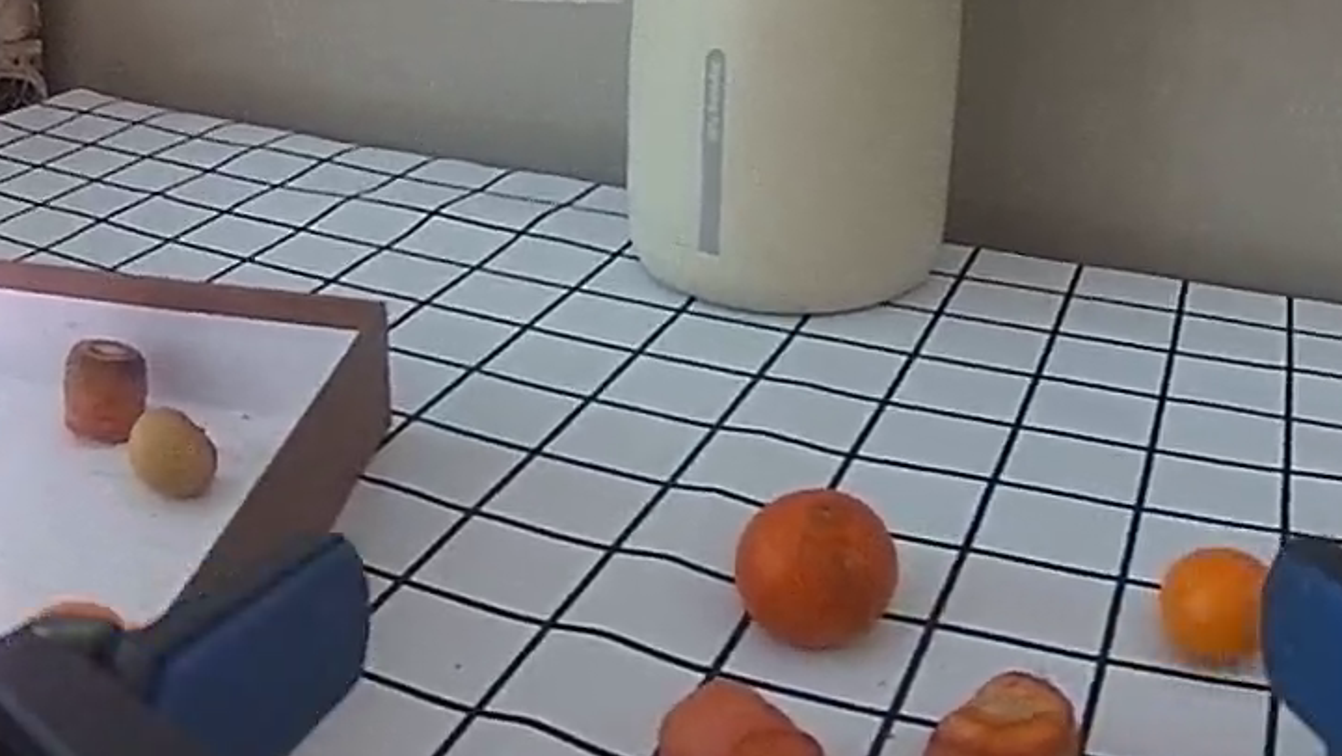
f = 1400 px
**Question:** To make the small yellow-brown round fruit @ (166, 445) bump the small orange fruit @ (818, 553) by a sideways shove, should the shove go rightward or leftward, as the camera sees it?
**Answer:** rightward

**Question:** To widen the gap between the small orange fruit @ (818, 553) and the small yellow-brown round fruit @ (166, 445) by nudging only the small yellow-brown round fruit @ (166, 445), which side of the small yellow-brown round fruit @ (166, 445) do you touch, left or right, in the camera's view?
**Answer:** right

